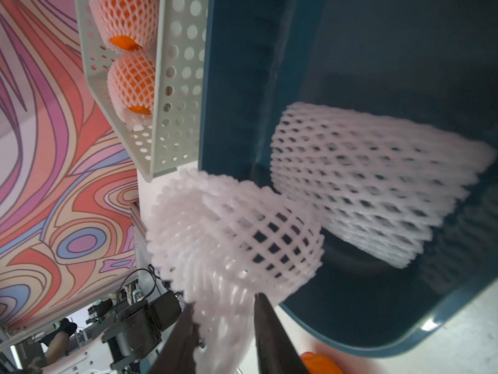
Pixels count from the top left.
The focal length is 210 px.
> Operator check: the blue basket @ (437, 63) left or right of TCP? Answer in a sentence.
With the gripper as reference, the blue basket @ (437, 63) sits to the right.
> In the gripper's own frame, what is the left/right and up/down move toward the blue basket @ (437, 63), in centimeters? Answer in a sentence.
Aligning the claw with the blue basket @ (437, 63) in the gripper's own frame takes 10.9 centimeters right and 9.3 centimeters up.
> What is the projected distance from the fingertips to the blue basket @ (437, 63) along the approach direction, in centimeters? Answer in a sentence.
The gripper's remaining advance to be level with the blue basket @ (437, 63) is 6.4 centimeters.
